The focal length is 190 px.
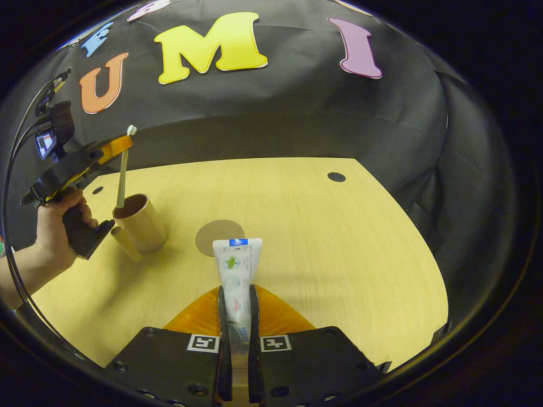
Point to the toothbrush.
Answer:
[122,175]

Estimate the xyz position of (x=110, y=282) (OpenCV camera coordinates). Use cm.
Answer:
(-29.8, 16.4, 21.9)

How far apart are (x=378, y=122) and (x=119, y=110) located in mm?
950

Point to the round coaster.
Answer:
(215,236)

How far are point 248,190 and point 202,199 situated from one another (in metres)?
0.118

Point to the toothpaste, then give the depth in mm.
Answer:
(236, 265), 136 mm

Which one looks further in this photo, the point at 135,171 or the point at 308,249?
the point at 135,171

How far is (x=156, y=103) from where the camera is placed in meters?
0.459

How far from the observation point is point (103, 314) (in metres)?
0.159

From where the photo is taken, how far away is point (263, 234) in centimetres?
34.0

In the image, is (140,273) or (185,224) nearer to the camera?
(140,273)

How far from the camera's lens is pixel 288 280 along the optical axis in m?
0.261

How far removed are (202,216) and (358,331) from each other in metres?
0.386

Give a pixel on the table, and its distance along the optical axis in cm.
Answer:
[331, 255], 30.2 cm

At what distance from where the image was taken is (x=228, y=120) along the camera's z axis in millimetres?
536

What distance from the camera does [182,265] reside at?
10.84 inches

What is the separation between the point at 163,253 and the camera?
294 millimetres

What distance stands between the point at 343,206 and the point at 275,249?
0.207 m

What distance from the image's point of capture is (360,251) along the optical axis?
30.6 cm

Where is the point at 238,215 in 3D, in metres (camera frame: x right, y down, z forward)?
(-0.068, 0.027, 0.387)

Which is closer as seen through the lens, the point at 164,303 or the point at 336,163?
the point at 164,303

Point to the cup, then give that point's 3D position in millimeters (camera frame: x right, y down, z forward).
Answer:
(140, 223), at (-216, 33, 253)
